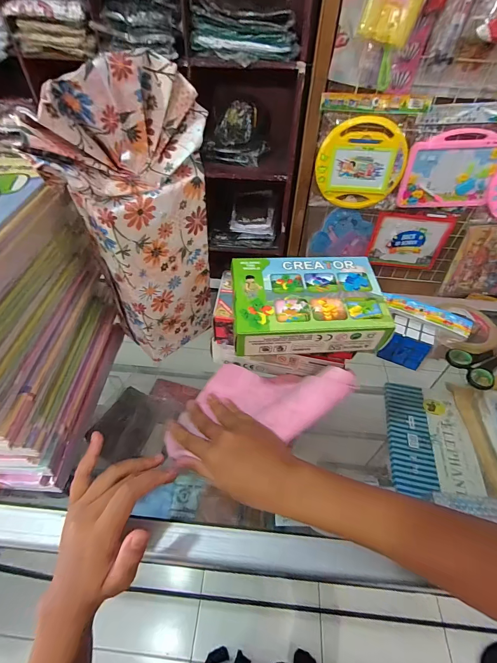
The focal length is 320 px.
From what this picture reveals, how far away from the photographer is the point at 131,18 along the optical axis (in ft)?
2.994

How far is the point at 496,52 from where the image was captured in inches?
33.08

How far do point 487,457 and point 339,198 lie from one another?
93.0 centimetres

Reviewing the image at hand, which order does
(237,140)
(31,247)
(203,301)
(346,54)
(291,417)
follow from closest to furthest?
(31,247)
(291,417)
(203,301)
(346,54)
(237,140)

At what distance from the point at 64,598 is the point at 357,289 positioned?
359 mm

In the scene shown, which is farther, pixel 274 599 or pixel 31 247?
pixel 274 599

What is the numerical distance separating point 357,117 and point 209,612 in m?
1.619

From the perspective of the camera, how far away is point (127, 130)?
0.250 m

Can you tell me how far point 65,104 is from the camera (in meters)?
0.216

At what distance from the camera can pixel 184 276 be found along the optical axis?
355mm

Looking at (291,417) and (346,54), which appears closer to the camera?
(291,417)

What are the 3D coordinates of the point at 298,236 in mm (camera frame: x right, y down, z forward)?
(207, -390, 1324)

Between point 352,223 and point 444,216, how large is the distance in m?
0.325

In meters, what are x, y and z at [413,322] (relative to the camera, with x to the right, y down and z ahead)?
(0.215, -0.012, 0.419)

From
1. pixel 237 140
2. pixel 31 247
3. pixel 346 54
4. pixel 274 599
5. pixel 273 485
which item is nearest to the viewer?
pixel 31 247

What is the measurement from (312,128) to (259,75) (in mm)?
340

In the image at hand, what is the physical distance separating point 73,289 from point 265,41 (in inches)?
38.92

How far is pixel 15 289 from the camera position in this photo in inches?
9.58

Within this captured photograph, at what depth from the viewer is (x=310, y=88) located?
0.967 meters

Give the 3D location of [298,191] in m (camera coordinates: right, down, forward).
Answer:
(0.189, -0.524, 1.201)

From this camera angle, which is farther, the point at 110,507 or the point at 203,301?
the point at 203,301

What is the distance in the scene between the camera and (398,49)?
803 mm

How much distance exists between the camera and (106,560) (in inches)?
9.34
